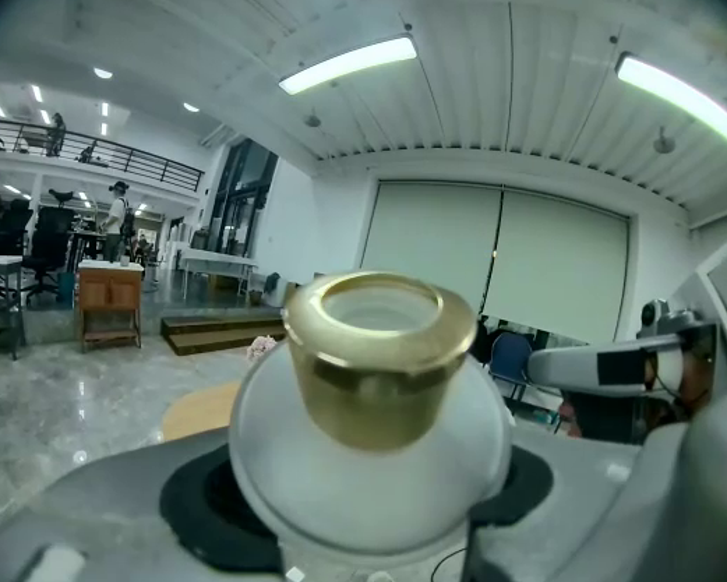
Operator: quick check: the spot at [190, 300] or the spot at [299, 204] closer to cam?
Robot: the spot at [190, 300]
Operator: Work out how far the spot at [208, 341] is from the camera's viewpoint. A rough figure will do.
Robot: 1.8 meters
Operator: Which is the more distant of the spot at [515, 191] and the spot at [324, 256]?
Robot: the spot at [324, 256]
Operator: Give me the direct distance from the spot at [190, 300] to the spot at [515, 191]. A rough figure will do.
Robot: 4.3 meters
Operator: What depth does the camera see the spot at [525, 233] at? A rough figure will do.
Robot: 2.1 meters
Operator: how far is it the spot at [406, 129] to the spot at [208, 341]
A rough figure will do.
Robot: 3.1 meters
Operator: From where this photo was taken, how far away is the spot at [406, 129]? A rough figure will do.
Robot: 2.1 meters
